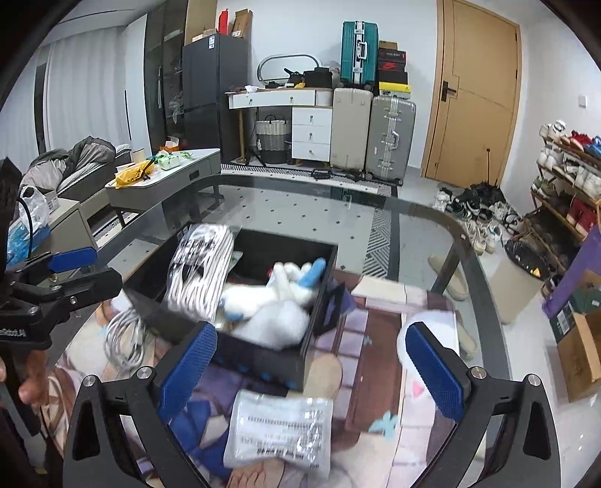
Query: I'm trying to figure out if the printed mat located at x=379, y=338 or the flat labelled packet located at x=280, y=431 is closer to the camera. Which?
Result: The flat labelled packet.
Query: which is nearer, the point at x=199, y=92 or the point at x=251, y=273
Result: The point at x=251, y=273.
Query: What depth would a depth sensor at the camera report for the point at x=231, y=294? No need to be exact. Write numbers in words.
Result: One hundred eighty-nine millimetres.
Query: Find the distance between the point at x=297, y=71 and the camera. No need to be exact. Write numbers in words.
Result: One thousand six hundred sixty millimetres.
